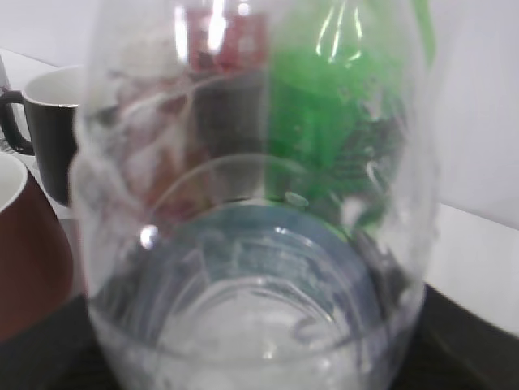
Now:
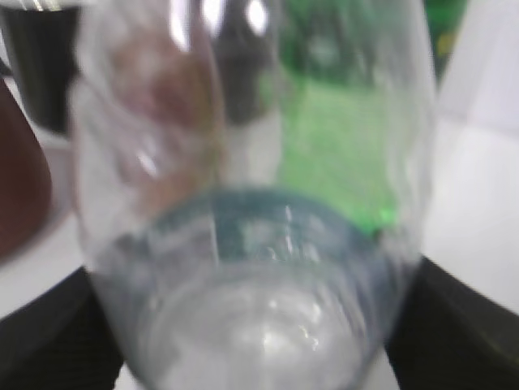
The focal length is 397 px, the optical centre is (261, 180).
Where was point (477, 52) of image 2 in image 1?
[431, 129]
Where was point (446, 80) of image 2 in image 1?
[407, 149]
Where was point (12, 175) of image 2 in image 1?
[44, 257]
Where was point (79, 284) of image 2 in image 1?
on the gripper
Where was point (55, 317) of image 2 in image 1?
on the gripper
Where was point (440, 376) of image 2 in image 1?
on the gripper
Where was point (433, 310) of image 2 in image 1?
on the gripper
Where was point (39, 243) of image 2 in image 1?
hidden
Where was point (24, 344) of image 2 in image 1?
on the gripper
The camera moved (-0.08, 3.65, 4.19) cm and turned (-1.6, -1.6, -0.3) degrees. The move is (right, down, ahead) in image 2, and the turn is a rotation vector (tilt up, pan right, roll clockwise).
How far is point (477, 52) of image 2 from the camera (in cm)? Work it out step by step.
Same point in image 1: (431, 129)
Lens distortion: small
Without the rotation = (431, 129) rotated by (1.6, 1.6, 0.3) degrees = (445, 118)
Parallax in y = 118 - 52 = 66 px
Pixels from centre = 118 - 180 = -62 px
Depth = (focal length * move down - pixels from centre * move ahead) / parallax = (397 * 3.65 - (-62) * 4.19) / 66 = (1449.05 - (-259.78)) / 66 = 1708.83 / 66 = 25.9 cm
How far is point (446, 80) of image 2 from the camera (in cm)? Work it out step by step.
Same point in image 1: (407, 149)
Lens distortion: small
Without the rotation = (407, 149) rotated by (1.6, 1.6, 0.3) degrees = (420, 138)
Parallax in y = 138 - 80 = 58 px
Pixels from centre = 138 - 180 = -42 px
Depth = (focal length * move down - pixels from centre * move ahead) / parallax = (397 * 3.65 - (-42) * 4.19) / 58 = (1449.05 - (-175.98)) / 58 = 1625.03 / 58 = 28.0 cm
